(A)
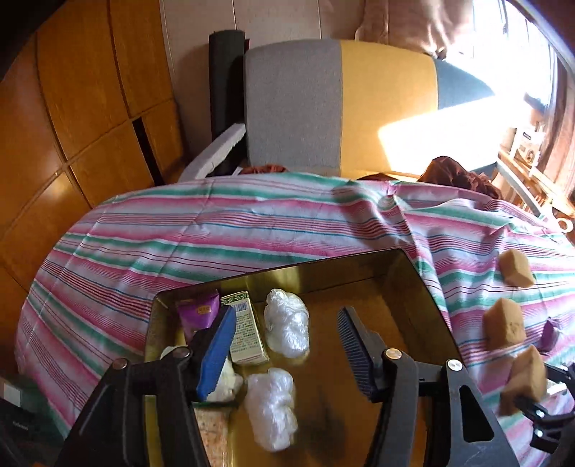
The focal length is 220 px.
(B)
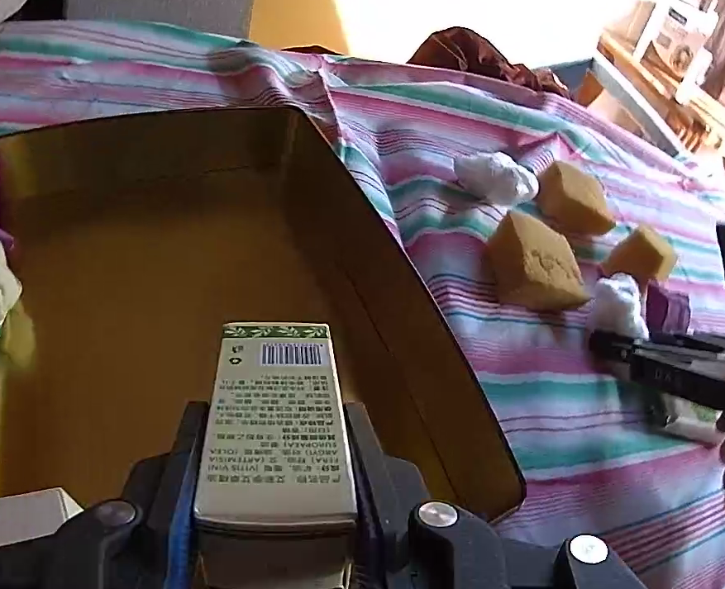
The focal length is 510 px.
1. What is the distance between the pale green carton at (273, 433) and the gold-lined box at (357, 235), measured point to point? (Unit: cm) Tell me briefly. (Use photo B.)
Approximately 20 cm.
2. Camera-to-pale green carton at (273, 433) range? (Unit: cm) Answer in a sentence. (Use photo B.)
I'd estimate 10 cm.
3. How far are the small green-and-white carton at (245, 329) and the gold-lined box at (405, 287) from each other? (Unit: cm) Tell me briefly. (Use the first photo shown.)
Roughly 17 cm.
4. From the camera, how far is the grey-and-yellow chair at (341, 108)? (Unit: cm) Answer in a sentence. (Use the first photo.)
That's 66 cm.
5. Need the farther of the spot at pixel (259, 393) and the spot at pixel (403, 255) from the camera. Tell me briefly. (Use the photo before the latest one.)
The spot at pixel (403, 255), I'd say.
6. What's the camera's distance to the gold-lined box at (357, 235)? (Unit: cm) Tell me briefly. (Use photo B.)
Roughly 29 cm from the viewpoint.
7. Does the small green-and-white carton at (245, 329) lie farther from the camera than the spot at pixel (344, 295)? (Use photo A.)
No
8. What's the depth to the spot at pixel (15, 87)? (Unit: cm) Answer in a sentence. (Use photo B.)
It's about 34 cm away.
